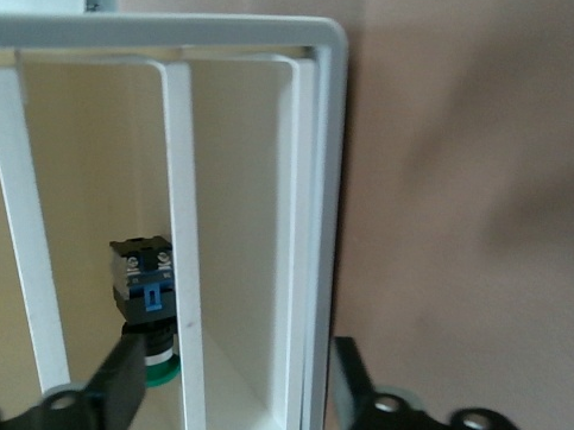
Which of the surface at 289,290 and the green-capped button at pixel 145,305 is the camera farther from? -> Looks like the green-capped button at pixel 145,305.
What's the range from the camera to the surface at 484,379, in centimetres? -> 20.2 cm from the camera.
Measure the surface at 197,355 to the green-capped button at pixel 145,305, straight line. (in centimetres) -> Just about 10.2 cm.
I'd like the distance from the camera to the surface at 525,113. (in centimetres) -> About 16.8 cm from the camera.
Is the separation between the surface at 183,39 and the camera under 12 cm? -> No.
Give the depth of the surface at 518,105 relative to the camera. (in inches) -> Maybe 6.7 in.
